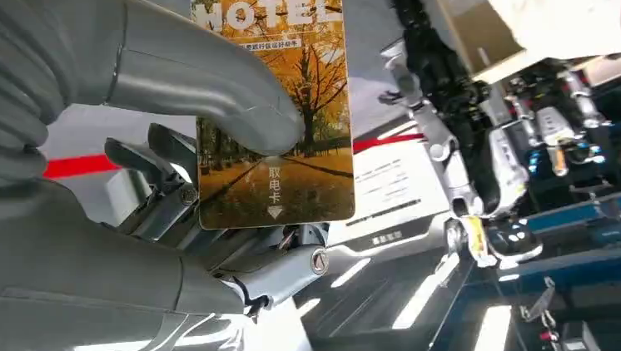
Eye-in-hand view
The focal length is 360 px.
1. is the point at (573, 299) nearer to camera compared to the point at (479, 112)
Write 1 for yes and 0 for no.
0
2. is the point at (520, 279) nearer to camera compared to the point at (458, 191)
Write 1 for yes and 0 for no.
0
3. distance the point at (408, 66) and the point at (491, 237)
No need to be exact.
3 ft
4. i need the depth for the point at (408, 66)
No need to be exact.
6 ft
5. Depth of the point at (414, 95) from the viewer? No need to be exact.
5 ft
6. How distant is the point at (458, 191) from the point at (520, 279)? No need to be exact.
9 ft
